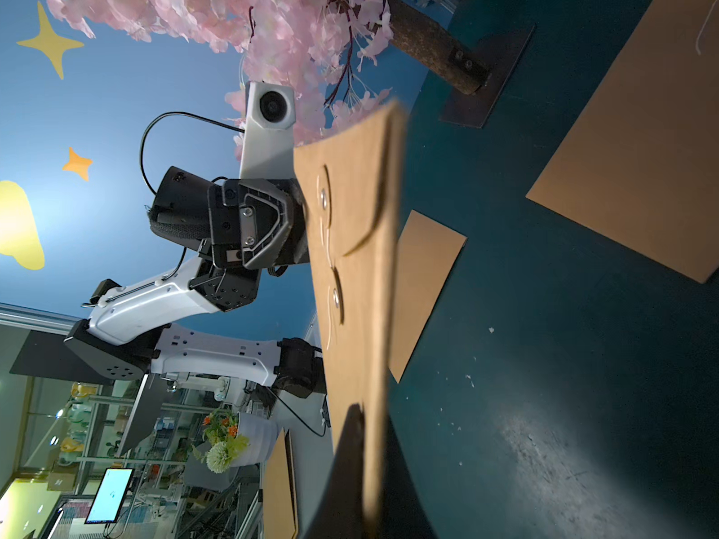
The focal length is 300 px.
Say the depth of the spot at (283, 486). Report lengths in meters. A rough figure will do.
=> 0.75 metres.
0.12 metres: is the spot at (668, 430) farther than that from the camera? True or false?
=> True.
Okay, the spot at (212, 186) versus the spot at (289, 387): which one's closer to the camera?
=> The spot at (212, 186).
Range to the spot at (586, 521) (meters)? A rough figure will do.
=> 0.24 metres.
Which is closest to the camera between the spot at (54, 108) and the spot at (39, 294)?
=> The spot at (54, 108).
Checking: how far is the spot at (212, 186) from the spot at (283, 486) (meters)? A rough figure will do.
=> 0.74 metres.
